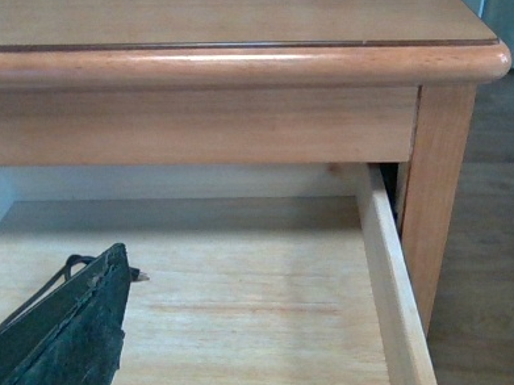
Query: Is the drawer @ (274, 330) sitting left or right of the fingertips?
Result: left
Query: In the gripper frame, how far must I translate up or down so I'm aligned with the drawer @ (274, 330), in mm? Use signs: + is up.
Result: -235
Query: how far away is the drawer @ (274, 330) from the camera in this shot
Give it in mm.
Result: 373
